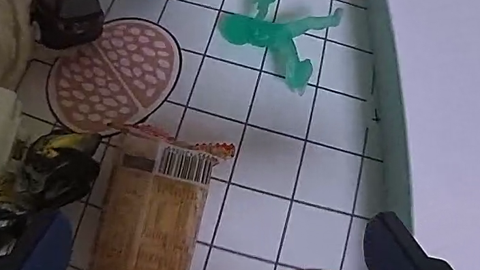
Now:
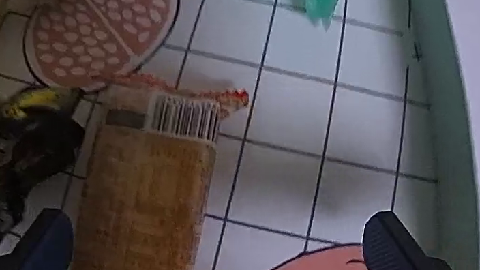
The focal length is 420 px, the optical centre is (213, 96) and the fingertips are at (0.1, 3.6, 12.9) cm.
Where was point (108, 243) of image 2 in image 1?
[121, 258]
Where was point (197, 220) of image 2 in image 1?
[190, 244]
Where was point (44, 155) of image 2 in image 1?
[70, 186]
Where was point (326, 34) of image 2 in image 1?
[300, 99]
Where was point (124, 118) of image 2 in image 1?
[137, 162]
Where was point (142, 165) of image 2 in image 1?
[150, 200]
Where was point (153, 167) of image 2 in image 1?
[158, 202]
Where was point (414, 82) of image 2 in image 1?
[372, 141]
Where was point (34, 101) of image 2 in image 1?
[63, 143]
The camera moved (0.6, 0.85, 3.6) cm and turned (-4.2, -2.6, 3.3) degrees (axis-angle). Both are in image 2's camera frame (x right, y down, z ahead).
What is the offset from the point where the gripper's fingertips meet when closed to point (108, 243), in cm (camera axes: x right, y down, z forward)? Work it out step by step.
Same point in image 1: (121, 258)
Lens distortion: noticeable, but triangulation still works here
Without the rotation = (121, 258) rotated by (4.2, 2.6, -3.3) degrees = (151, 227)
Parallax in x = 151 - 108 = 43 px
Pixels from centre = 151 - 213 = -62 px
Depth = (focal length * move right - pixels from centre * move ahead) / parallax = (420 * 0.6 - (-62) * 3.6) / 43 = (252 - (-223.2)) / 43 = 475.2 / 43 = 11.1 cm
Right of the camera ≈ -2.9 cm
Down from the camera ≈ 4.1 cm
Offset = (right, down, depth) - fingertips = (-2.9, 4.1, 11.1) - (0.1, 3.6, 12.9) = (-3.0, 0.5, -1.8) cm
Is that point where the fingertips would close? maybe
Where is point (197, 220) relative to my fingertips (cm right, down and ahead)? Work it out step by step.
Same point in image 1: (190, 244)
Lens distortion: small
Without the rotation = (190, 244) rotated by (4.2, 2.6, -3.3) degrees = (217, 211)
Parallax in x = 217 - 197 = 20 px
Pixels from centre = 217 - 213 = 4 px
Depth = (focal length * move right - pixels from centre * move ahead) / parallax = (420 * 0.6 - 4 * 3.6) / 20 = (252 - 14.4) / 20 = 237.6 / 20 = 11.9 cm
Right of the camera = (x - centre x) * depth / focal length = (197 - 213) * 11.9 / 420 = -0.5 cm
Down from the camera = (y - centre y) * depth / focal length = (220 - 96) * 11.9 / 420 = 3.5 cm
Offset = (right, down, depth) - fingertips = (-0.5, 3.5, 11.9) - (0.1, 3.6, 12.9) = (-0.6, -0.1, -1.0) cm
Is that point where the fingertips would close? yes
